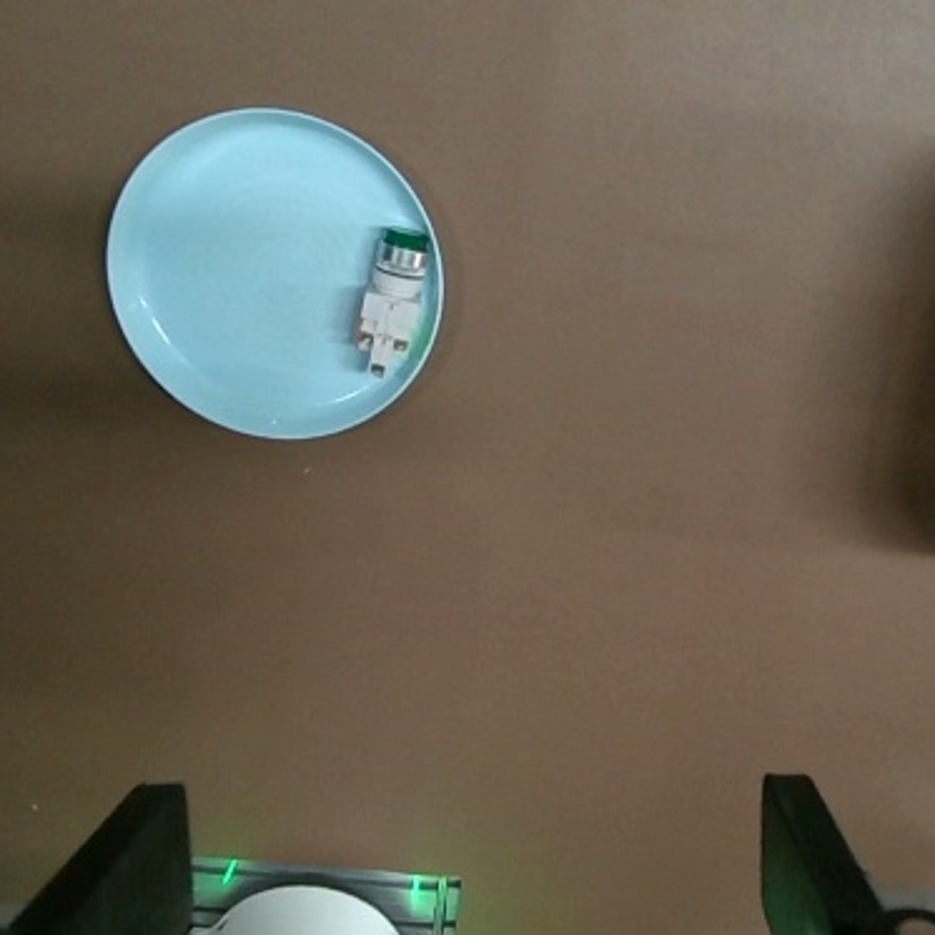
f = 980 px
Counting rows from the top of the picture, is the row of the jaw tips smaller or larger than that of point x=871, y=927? The row number is smaller for the jaw tips.
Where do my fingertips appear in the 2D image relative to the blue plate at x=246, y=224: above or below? The fingertips appear below the blue plate at x=246, y=224 in the 2D image.
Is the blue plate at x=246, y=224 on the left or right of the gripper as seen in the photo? Left!
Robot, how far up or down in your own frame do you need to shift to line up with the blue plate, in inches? Moving 5.7in up aligns it.
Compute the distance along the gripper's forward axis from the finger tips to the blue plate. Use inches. Approximately 15.3in.
